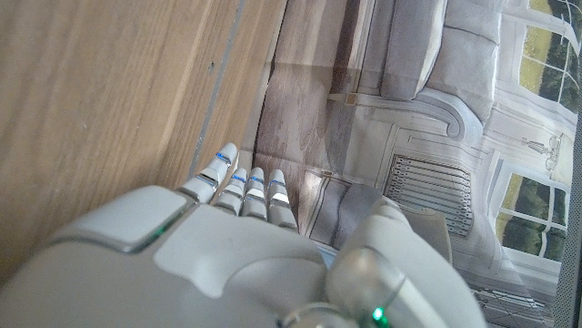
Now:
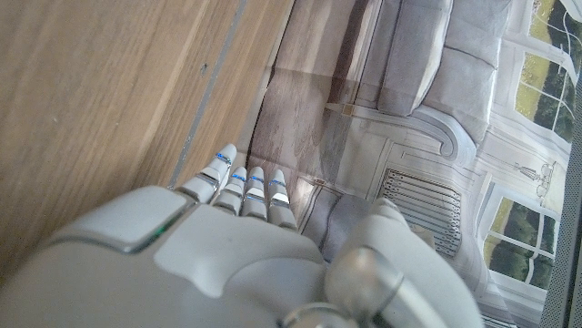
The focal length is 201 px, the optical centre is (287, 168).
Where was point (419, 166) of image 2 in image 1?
[427, 149]
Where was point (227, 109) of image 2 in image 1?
[233, 108]
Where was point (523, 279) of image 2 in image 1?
[536, 253]
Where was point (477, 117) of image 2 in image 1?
[482, 95]
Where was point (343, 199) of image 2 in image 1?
[352, 188]
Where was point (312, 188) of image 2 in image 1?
[320, 180]
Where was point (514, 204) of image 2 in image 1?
[523, 179]
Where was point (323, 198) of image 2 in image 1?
[331, 189]
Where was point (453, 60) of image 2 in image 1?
[454, 39]
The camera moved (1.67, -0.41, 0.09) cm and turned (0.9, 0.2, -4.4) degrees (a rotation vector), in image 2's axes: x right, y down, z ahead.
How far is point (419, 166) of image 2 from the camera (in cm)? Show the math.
In image 1: (427, 149)
Lens distortion: small
Without the rotation = (427, 149) rotated by (-0.9, -0.2, 4.4) degrees = (427, 163)
Parallax in x = 427 − 419 = 8 px, too small to triangulate
Depth ≈ 45.9 cm
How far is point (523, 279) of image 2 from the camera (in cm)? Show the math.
In image 1: (536, 253)
Lens distortion: small, but non-square pixels can throw off triangulation
Depth ≈ 49.5 cm
